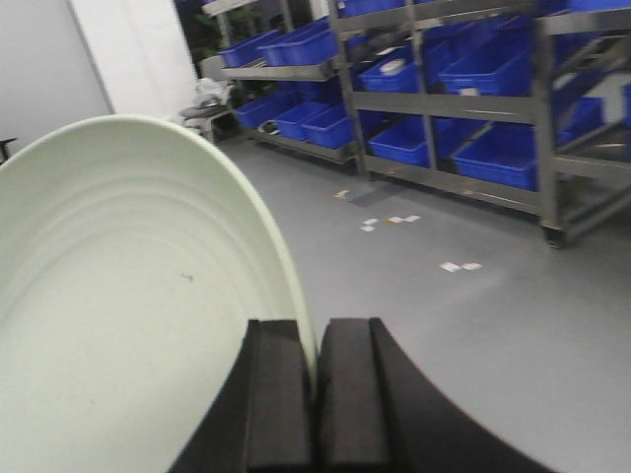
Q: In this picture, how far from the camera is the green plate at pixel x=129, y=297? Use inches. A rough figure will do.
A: 6
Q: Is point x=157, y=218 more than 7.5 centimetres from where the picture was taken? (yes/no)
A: Yes
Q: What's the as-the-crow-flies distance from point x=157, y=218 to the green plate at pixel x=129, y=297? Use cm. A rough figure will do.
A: 3
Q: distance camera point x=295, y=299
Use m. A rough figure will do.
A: 0.12
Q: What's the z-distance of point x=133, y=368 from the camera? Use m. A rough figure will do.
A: 0.16
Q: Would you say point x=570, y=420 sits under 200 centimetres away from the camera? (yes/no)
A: Yes
